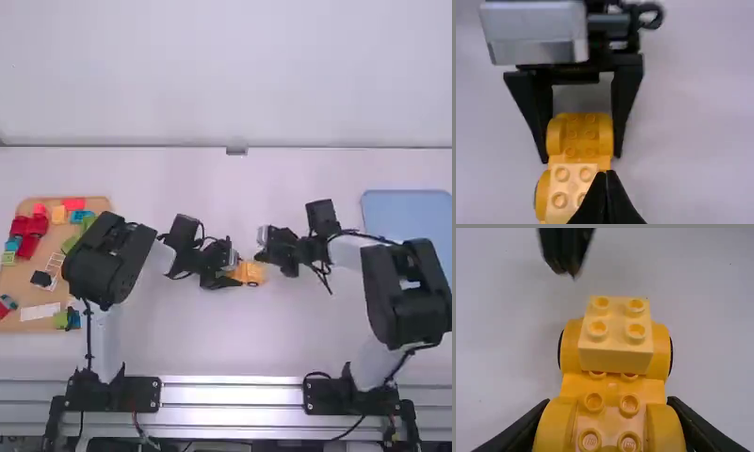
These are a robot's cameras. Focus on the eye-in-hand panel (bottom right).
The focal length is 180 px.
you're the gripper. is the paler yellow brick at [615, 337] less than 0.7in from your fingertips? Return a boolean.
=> False
